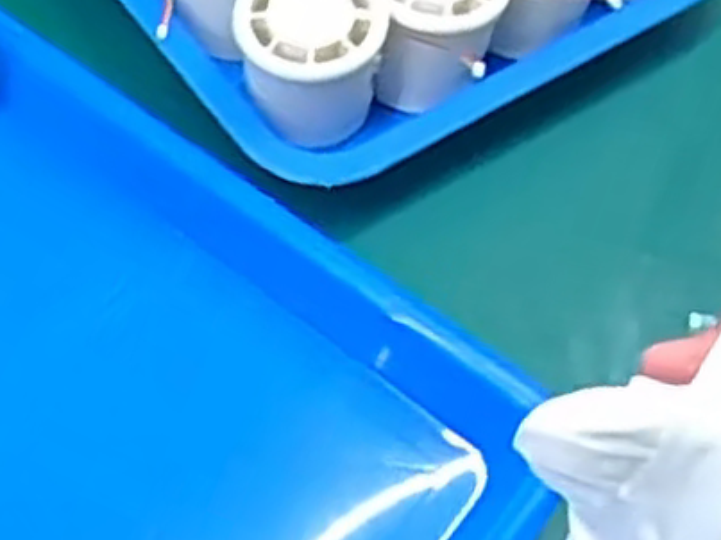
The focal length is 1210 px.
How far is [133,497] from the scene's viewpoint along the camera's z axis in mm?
486

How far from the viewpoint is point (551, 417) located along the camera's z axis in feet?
1.07

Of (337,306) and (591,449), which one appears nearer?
(591,449)

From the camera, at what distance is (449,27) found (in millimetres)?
470

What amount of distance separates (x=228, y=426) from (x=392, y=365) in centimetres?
7.7

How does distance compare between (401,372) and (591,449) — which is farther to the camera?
(401,372)

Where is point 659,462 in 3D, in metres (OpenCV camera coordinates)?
(0.073, 0.047, 0.311)

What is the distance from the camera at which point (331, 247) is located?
1.439 ft

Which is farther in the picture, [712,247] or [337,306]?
[712,247]

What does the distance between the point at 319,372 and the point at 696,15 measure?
0.771 feet

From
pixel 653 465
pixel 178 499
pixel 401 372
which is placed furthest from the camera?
pixel 178 499

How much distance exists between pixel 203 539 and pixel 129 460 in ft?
0.14

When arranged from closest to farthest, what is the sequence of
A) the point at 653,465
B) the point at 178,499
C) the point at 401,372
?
1. the point at 653,465
2. the point at 401,372
3. the point at 178,499

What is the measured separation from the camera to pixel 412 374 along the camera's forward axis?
435mm

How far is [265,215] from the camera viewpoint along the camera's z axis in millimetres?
445

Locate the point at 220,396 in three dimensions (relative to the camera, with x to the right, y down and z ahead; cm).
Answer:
(-5.4, 4.9, 47.1)

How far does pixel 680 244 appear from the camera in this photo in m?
0.49

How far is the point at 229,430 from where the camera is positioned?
0.47 metres

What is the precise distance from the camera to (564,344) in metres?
0.47

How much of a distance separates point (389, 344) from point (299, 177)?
71 millimetres

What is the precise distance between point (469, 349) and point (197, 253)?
0.365ft

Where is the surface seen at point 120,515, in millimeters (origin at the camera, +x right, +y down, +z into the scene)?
(-97, 99, 488)
